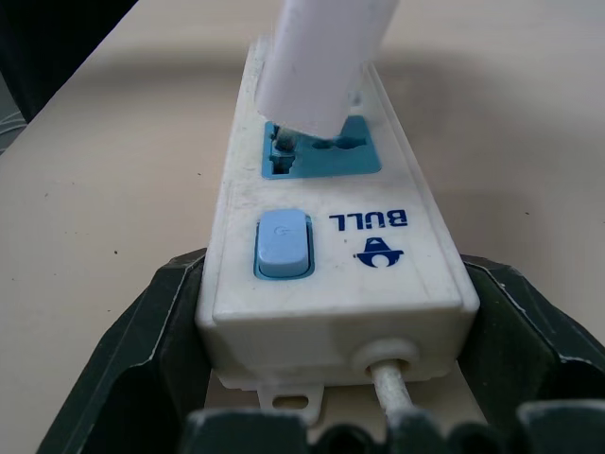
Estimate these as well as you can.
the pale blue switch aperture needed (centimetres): 1.1
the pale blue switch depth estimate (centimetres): 7.7
